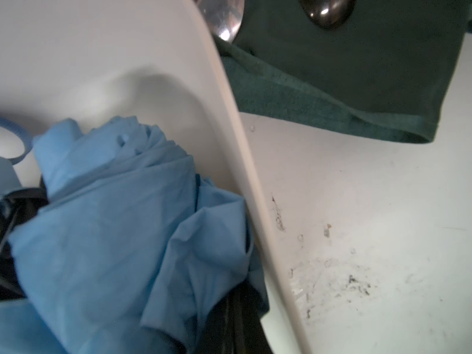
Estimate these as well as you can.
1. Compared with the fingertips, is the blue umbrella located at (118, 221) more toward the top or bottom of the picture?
top
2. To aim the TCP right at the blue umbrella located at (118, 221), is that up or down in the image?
up
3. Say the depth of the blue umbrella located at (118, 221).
6.2cm
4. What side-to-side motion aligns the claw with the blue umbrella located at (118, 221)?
left: 3.6cm
